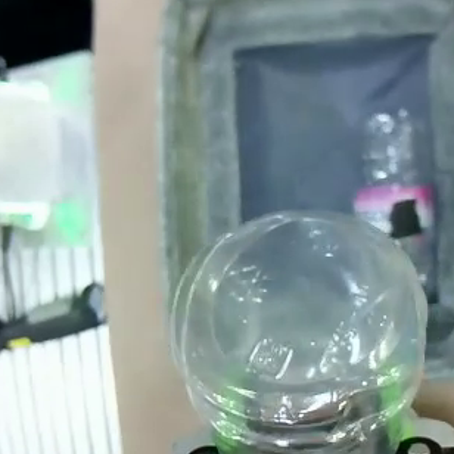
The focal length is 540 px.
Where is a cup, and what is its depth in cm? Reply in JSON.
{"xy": [301, 335], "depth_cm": 10.3}
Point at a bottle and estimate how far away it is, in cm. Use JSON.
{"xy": [392, 201], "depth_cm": 35.2}
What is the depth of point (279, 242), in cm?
11.2
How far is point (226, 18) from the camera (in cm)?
41.2
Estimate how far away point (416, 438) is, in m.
0.11
